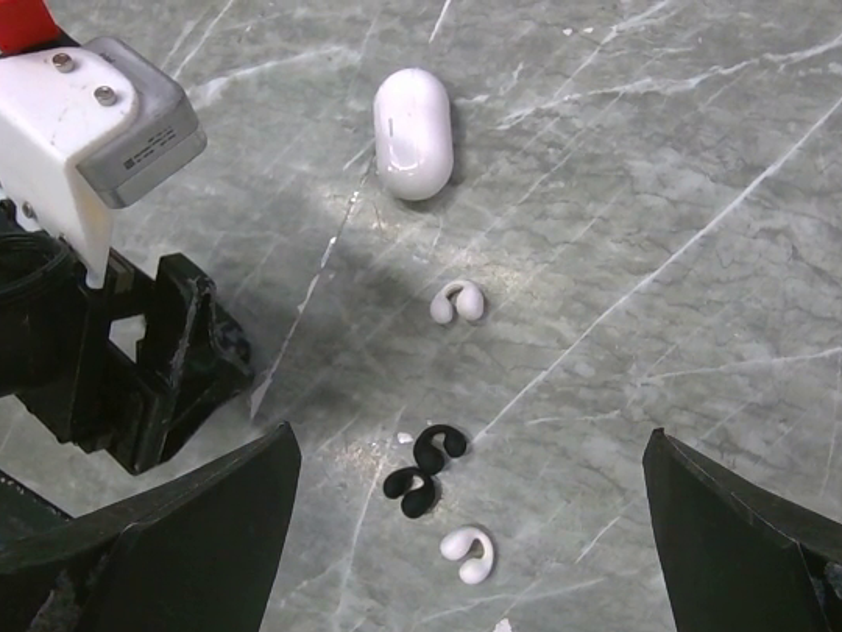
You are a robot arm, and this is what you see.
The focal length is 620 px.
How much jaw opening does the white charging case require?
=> Approximately 1.6 in
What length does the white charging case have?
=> Approximately 2.6 in
